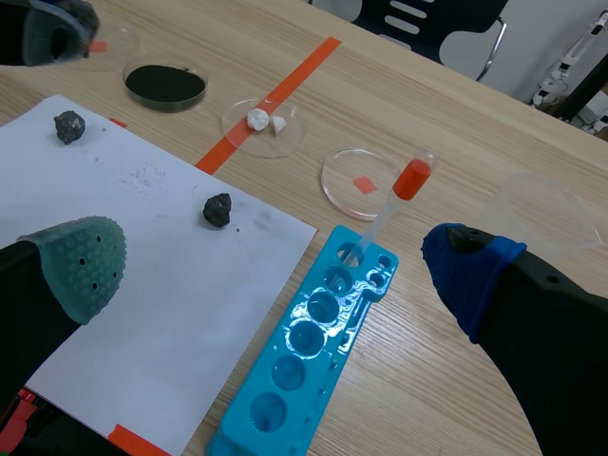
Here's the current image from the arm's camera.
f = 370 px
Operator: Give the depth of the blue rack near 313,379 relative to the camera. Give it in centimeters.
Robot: 24.9 cm
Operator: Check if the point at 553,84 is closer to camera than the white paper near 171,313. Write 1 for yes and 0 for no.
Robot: 0
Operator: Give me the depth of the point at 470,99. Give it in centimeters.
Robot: 51.0 cm
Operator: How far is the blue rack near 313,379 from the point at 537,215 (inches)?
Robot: 12.5 in
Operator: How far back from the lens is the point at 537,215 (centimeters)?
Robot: 40.8 cm
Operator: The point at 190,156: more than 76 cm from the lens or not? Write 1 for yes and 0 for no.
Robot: 0
